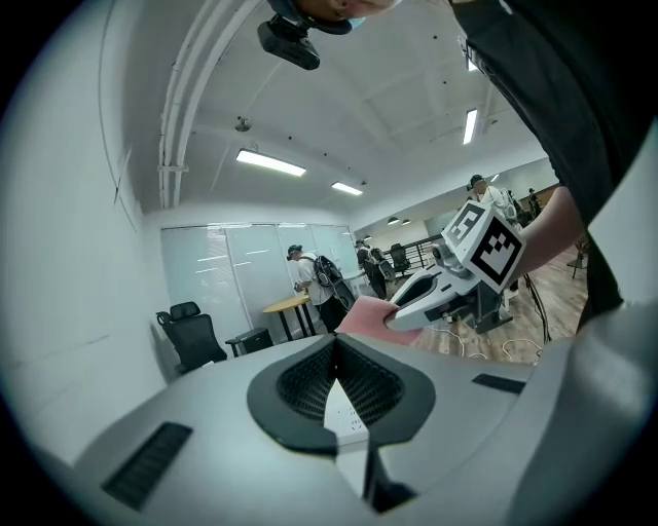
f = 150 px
Operator: How much further from the lens than point (x=391, y=320) is point (x=253, y=298)?
Robot: 2.48 m
Operator: Give me the direct distance from point (x=391, y=320) to point (x=461, y=192).
Robot: 6.00 m
Operator: Which has the larger distance to the camera, point (x=241, y=232) or point (x=275, y=228)?
Robot: Point (x=275, y=228)
Operator: Find the depth of point (x=267, y=176).
Robot: 3.25 m
Operator: How far from the camera would you say point (x=287, y=261) is?
Robot: 3.49 m
Operator: Give the 3D distance separating point (x=267, y=176) and point (x=253, y=298).
Robot: 2.78 m
